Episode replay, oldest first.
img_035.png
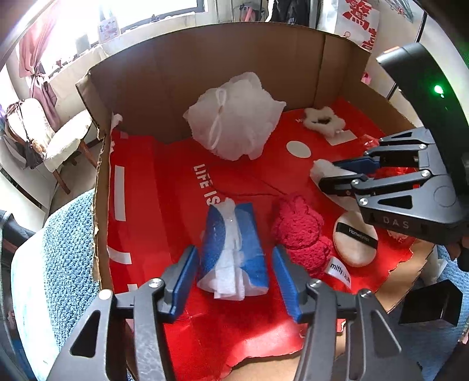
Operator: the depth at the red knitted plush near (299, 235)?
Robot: Maybe 11.8 cm.
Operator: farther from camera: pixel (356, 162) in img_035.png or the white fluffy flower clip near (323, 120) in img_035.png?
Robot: The white fluffy flower clip near (323, 120) in img_035.png.
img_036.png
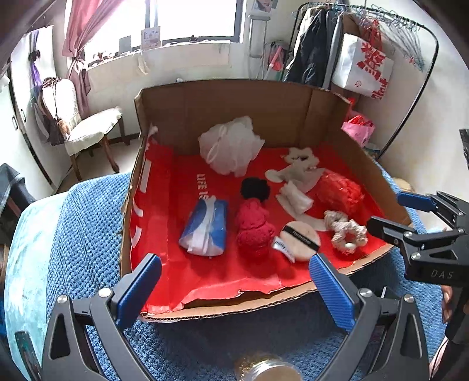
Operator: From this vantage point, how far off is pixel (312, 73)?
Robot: It's roughly 69.7 cm from the lens.
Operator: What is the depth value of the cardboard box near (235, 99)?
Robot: Its depth is about 24.5 cm.
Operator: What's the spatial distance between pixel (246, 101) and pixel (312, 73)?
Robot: They're about 78.8 cm apart.
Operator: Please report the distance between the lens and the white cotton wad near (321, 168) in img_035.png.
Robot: Roughly 16.2 cm.
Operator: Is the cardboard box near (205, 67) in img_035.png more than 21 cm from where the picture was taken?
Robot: Nope.
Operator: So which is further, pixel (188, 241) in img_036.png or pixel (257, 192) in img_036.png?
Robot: I think pixel (257, 192) in img_036.png.
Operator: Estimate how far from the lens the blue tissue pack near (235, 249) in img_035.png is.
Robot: Maybe 12.5 cm.
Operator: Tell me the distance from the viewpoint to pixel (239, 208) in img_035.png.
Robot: Depth: 14.2 cm.
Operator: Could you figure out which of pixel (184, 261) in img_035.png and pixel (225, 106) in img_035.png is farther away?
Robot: Pixel (225, 106) in img_035.png, it's more distant.
